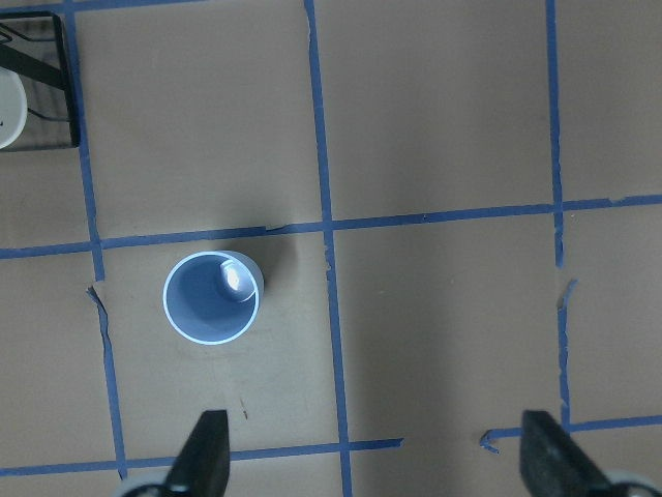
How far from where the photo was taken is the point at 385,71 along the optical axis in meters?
0.486

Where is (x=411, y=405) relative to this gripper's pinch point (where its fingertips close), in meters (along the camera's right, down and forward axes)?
(0.071, 0.109, 0.356)

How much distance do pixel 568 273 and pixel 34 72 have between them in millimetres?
554

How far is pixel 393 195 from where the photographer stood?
1.631 feet

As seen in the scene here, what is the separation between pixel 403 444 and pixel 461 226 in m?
0.243

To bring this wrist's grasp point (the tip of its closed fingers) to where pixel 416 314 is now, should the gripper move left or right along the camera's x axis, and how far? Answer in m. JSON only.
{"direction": "right", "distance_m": 0.075}

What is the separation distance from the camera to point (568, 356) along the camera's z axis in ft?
1.681

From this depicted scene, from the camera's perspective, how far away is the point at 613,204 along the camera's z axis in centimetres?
49.9

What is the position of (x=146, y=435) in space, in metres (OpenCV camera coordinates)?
(-0.202, 0.199, 0.516)

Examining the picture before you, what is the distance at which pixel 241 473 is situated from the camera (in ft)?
1.706

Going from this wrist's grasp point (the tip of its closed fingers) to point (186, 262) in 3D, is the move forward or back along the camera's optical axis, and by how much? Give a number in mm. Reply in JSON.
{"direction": "forward", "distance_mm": 251}

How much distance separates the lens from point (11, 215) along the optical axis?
0.494 m

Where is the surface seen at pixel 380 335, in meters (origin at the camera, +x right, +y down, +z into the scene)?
(0.049, 0.091, 0.510)

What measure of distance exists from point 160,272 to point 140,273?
0.022m

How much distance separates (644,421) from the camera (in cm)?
51.9

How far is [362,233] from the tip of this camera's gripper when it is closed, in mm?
349

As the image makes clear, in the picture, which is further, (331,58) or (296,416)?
(296,416)

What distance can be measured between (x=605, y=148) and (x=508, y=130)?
0.338 feet

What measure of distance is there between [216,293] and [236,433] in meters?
0.153

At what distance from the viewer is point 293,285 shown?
50.5 cm

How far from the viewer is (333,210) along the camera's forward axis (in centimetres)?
49.8

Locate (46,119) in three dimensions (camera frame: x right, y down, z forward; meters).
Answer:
(-0.290, -0.132, 0.482)

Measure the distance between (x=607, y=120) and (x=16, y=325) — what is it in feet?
2.140
